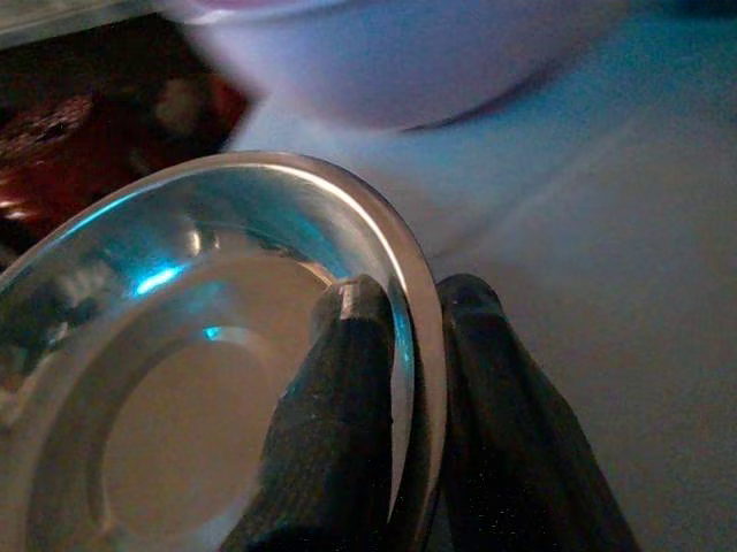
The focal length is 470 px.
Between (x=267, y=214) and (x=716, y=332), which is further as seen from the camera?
(x=267, y=214)

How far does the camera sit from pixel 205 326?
0.150 m

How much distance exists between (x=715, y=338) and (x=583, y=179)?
53 mm

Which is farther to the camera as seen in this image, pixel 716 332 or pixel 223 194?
pixel 223 194

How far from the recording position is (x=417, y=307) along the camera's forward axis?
85mm

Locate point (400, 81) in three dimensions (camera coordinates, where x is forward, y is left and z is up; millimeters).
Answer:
(127, -9, 52)

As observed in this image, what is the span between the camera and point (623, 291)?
108 millimetres

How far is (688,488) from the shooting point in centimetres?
8.3

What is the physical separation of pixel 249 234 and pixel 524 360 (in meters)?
0.106

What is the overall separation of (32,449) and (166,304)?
56 millimetres

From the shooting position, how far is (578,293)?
112mm

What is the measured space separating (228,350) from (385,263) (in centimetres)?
6.7

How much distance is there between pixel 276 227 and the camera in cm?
14.4

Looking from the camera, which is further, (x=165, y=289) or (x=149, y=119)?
(x=149, y=119)

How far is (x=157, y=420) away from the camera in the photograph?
0.444ft

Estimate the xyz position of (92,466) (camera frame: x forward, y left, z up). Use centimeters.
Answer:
(13.5, 8.0, -5.7)

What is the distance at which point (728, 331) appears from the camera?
0.095m

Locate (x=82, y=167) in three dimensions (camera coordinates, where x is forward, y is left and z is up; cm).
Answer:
(82.8, 51.2, 18.4)

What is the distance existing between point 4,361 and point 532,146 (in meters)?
0.179

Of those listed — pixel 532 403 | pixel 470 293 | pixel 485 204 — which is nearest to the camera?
pixel 532 403

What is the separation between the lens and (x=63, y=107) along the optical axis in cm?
85.3

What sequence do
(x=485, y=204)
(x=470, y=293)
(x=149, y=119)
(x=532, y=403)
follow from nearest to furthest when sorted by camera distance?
(x=532, y=403) < (x=470, y=293) < (x=485, y=204) < (x=149, y=119)

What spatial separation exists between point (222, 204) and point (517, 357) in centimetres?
10.9
